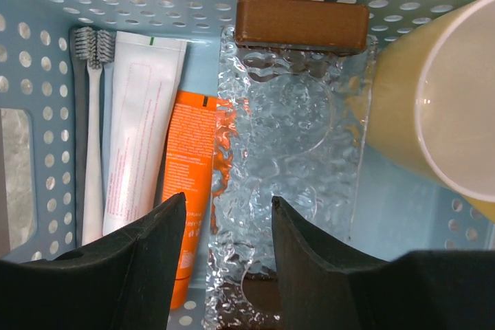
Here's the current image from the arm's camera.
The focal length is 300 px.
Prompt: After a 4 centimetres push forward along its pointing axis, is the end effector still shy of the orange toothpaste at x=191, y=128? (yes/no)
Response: yes

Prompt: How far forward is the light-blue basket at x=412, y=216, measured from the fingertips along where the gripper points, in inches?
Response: 1.4 inches

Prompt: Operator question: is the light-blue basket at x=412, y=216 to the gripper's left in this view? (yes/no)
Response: no

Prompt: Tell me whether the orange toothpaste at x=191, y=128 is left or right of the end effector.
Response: left

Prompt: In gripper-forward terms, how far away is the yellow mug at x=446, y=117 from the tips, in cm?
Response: 6.2 centimetres

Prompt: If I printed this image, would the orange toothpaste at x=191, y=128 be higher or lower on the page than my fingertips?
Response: higher

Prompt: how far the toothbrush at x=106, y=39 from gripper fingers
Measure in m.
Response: 0.136 metres

